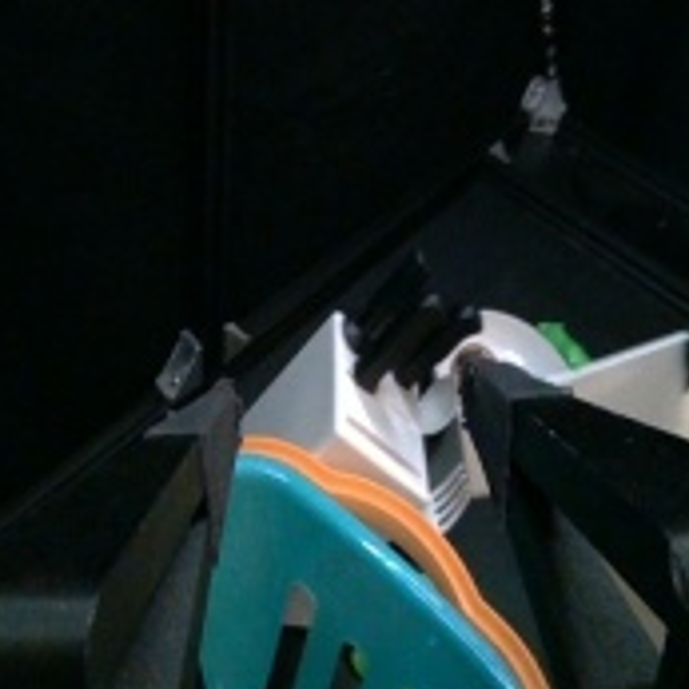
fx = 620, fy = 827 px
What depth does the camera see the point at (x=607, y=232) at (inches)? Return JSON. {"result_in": 25.7}
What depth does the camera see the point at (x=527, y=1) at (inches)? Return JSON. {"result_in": 25.1}
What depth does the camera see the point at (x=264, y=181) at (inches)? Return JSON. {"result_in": 16.8}
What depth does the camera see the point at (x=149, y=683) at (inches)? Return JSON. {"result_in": 4.2}
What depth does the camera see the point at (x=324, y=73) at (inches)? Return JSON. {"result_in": 17.0}
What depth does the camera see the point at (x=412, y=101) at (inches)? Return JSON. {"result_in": 21.1}
